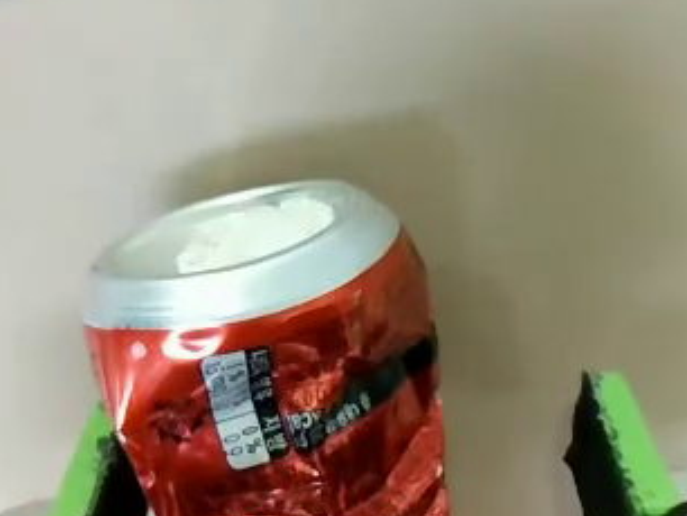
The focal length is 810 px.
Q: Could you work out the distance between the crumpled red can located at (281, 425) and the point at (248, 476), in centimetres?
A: 1.0 cm or so.
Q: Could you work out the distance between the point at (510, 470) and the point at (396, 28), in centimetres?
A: 9.2 cm or so.
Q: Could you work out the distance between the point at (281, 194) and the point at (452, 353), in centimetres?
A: 5.6 cm or so.
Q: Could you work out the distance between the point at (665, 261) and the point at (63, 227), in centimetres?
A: 11.5 cm or so.
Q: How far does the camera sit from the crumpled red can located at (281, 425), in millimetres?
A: Looks like 105 mm.
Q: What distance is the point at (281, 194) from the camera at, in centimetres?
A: It's roughly 11.8 cm from the lens.
